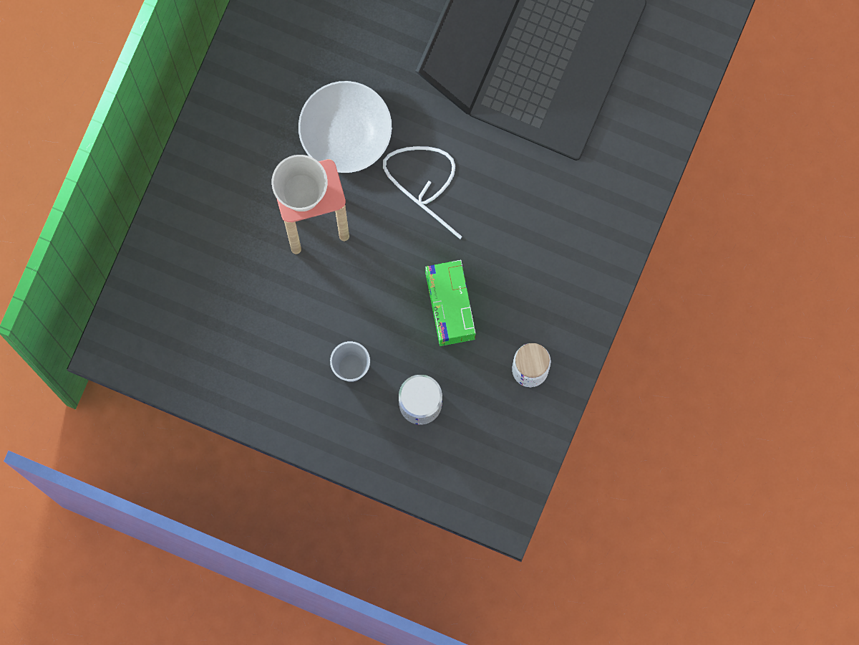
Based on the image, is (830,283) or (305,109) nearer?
(305,109)

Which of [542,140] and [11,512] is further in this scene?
[11,512]

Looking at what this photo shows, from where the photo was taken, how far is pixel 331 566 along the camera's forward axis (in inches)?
244.93

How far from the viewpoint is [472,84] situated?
5.579 meters

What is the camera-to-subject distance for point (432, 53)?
17.896 feet

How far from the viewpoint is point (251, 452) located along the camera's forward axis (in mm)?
6253

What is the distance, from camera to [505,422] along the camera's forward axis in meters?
5.531

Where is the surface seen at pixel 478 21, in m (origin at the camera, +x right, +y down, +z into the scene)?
(0.085, -0.520, 5.542)

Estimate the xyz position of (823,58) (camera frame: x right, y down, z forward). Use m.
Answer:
(0.785, -0.525, 6.369)

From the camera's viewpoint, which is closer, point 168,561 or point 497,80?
point 497,80

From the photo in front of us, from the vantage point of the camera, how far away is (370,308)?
5559 mm

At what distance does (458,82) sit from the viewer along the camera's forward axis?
18.181 ft

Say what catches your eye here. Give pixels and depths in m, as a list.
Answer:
- jar (531, 365): 5.418 m
- cup (350, 361): 5.542 m

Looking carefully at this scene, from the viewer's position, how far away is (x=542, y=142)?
5.590m

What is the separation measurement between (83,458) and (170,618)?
0.357m

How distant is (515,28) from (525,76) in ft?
0.289

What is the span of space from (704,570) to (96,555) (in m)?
1.183

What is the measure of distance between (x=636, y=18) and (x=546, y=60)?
0.176 meters
